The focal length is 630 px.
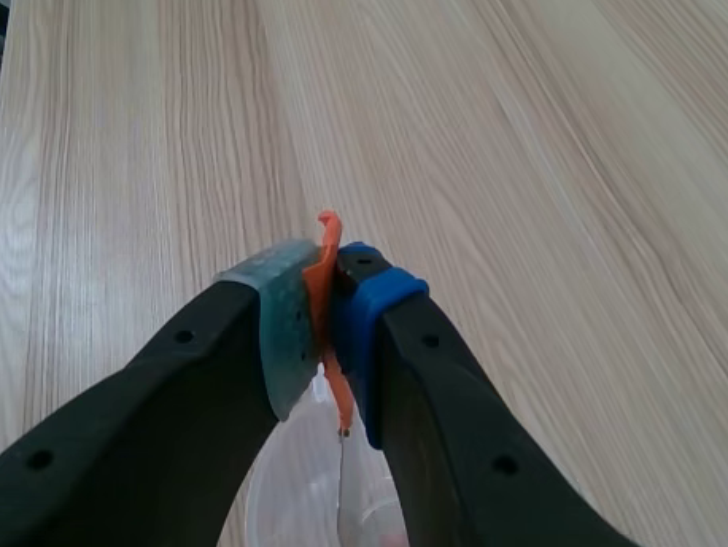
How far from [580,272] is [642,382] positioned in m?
0.07

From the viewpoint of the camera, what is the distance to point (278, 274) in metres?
0.11

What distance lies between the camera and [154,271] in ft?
1.18

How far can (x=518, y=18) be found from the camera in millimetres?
450

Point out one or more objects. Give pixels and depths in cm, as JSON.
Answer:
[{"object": "red tag", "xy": [326, 274], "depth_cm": 11.8}]

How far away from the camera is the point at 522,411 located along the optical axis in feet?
0.97

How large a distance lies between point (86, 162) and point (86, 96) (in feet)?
0.22

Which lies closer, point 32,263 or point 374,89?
point 32,263

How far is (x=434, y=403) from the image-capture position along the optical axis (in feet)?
0.25

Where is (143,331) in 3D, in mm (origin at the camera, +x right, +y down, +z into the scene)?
(-119, 31, 340)

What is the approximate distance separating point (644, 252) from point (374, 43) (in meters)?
0.24

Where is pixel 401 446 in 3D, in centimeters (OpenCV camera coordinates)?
(0.5, 2.5, 9.1)

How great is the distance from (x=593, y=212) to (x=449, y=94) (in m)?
0.13

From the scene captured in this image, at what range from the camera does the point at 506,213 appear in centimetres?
35.8

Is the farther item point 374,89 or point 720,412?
point 374,89

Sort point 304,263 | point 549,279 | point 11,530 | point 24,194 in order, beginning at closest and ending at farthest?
point 11,530 → point 304,263 → point 549,279 → point 24,194

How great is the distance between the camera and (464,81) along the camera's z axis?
420mm

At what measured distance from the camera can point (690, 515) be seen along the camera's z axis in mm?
265
